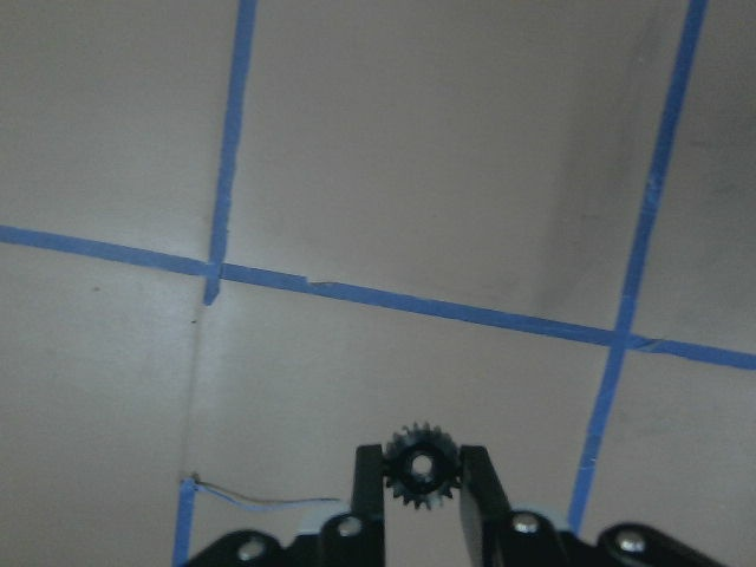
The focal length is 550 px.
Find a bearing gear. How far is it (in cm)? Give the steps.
Location: (421, 455)
Opposite edges: (421, 427), (421, 504)
Size in pixels = 504 - 427 = 77 px
True size ≈ 2.0 cm
Distance from the camera = focal length · true size / size in pixels = 550 · 2.0 / 77 = 14.3 cm
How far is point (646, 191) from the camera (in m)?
0.32
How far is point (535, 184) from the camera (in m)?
0.32
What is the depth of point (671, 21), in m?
0.30
